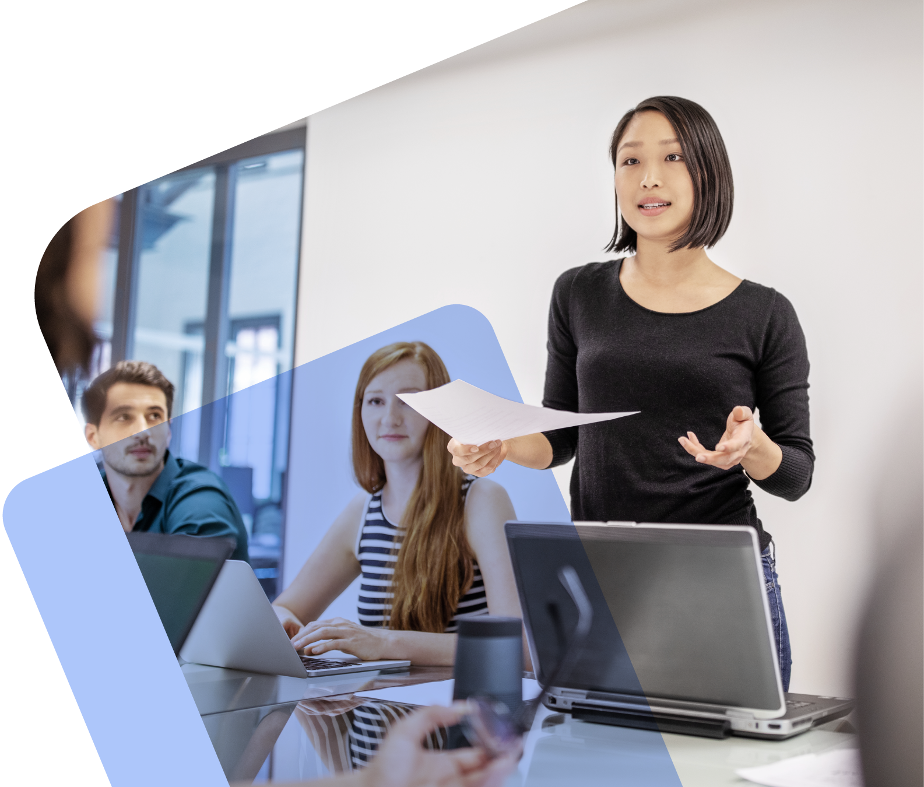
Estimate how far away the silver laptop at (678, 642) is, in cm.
83.9
